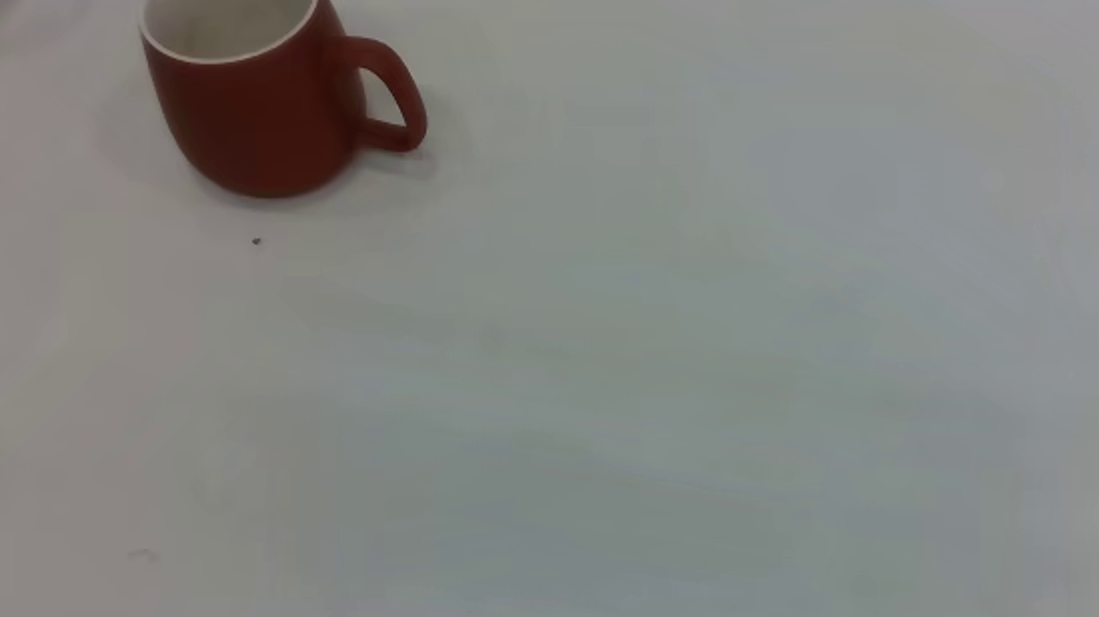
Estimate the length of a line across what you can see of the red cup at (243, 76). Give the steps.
Real span ≈ 9.0 cm
Opposite edges: (163, 109), (346, 34)
Apparent span = √((346 − 163)² + (109 − 34)²) = 198 px
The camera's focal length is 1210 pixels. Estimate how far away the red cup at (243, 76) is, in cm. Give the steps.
Depth = focal length × real span / apparent span = 1210 × 9.0 / 198 = 55.0 cm
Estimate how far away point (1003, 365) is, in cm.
54.0
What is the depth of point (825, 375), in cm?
54.0
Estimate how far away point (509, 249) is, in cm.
57.9
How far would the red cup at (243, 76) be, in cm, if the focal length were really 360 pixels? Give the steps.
Depth = focal length × real span / apparent span = 360 × 9.0 / 198 = 16.4 cm
